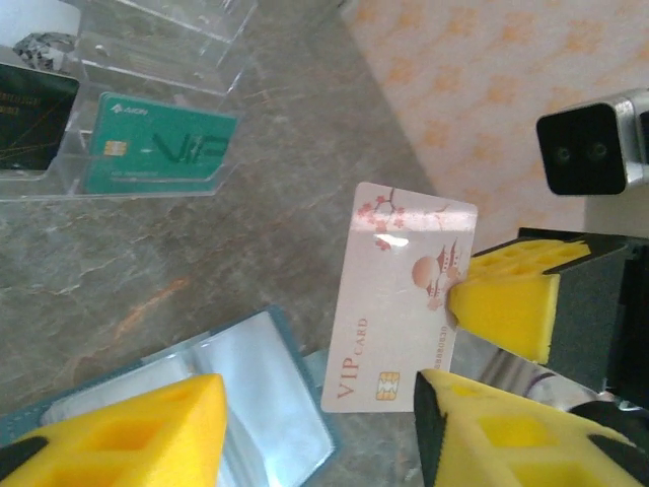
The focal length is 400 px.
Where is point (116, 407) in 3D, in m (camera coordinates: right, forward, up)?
(-0.038, 0.073, -0.030)

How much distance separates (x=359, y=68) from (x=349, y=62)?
0.028m

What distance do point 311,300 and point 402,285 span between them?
165mm

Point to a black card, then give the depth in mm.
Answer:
[31, 101], 169 mm

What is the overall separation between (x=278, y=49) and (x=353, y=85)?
6.68 inches

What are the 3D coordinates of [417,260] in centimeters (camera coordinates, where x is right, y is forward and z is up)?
(3.7, 15.3, -0.6)

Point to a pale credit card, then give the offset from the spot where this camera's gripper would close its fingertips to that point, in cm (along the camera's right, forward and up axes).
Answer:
(402, 293), offset (3.0, 5.9, 1.6)

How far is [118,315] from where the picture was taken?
19.7 centimetres

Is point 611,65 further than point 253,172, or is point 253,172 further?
point 611,65

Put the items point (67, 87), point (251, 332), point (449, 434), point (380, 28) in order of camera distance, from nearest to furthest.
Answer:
point (449, 434)
point (67, 87)
point (251, 332)
point (380, 28)

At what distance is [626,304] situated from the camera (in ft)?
0.531

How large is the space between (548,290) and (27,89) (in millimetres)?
220

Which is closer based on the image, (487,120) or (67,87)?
(67,87)

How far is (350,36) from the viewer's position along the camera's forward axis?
714 millimetres

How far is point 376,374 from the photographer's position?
0.152 metres

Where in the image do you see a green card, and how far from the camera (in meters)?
[157, 146], 0.224 meters

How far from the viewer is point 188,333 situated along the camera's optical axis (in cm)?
22.1

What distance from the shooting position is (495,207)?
2.192 ft

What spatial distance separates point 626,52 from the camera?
55.3 cm

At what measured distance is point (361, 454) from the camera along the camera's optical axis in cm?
27.7
